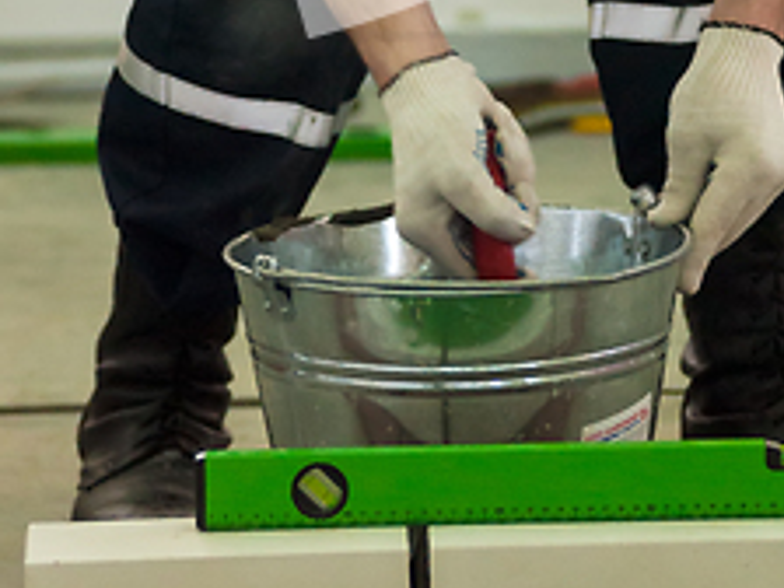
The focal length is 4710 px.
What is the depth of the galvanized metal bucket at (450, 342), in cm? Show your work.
Endpoints: (243, 325), (670, 325)
Actual size ≈ 28.9 cm
Apparent size = 670 − 243 = 427 px
Distance = focal length × actual size / apparent size = 4710 × 28.9 / 427 = 318.8 cm
